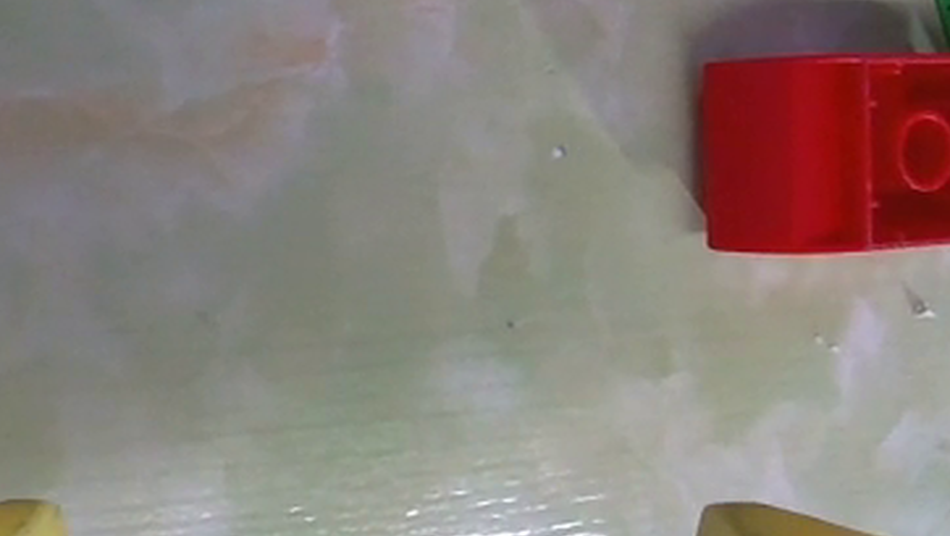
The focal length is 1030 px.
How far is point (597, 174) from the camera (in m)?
0.172
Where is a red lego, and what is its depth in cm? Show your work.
Pixel: (862, 151)
Edge pixels: (859, 53), (859, 250)
Span in pixels = 250 - 53 = 197 px
True span ≈ 3.1 cm
Distance from the camera = focal length · true span / span in pixels = 1030 · 3.1 / 197 = 16.2 cm
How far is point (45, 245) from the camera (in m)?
0.142
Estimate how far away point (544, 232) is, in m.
0.169
